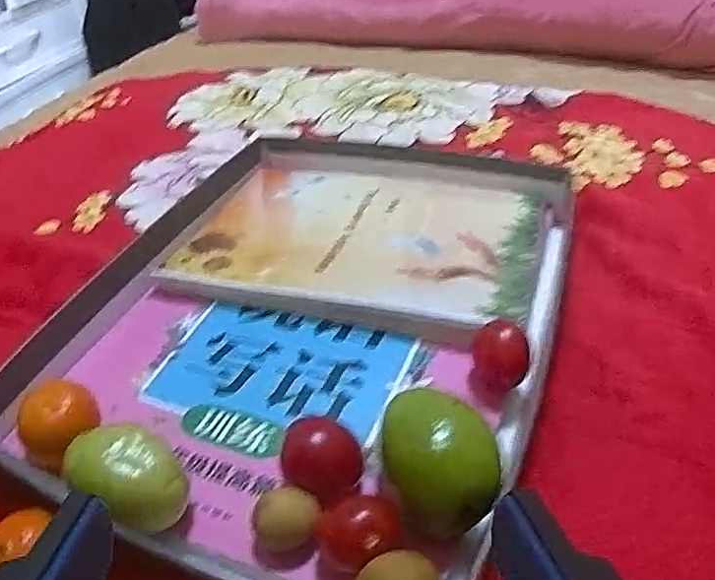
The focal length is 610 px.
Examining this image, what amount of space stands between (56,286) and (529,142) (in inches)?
13.76

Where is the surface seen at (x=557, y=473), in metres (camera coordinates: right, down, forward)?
(0.078, 0.069, 0.216)

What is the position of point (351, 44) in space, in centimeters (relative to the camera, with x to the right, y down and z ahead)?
(-0.4, -32.5, 75.7)

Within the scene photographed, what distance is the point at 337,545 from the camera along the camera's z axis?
181 millimetres

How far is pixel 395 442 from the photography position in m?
0.199

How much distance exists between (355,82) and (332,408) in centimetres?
39.2

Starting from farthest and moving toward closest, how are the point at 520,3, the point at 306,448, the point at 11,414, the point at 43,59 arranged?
the point at 43,59
the point at 520,3
the point at 11,414
the point at 306,448

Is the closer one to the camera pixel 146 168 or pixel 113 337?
pixel 113 337

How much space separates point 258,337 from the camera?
29.4 cm

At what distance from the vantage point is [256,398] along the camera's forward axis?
0.262 metres

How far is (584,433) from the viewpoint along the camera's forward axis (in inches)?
9.03

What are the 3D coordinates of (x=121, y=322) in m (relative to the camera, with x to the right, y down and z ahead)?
(-0.129, 0.017, 0.315)

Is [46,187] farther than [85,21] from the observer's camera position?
No

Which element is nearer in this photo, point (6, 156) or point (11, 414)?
point (11, 414)

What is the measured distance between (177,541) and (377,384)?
4.29 inches

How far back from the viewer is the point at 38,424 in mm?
221

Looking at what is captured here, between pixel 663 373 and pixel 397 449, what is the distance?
136 mm

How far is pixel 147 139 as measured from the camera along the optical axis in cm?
50.9

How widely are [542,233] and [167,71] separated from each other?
622 mm

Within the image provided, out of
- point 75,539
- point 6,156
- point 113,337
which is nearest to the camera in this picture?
point 75,539

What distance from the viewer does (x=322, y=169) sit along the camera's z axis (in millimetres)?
419

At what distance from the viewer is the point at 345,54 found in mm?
721
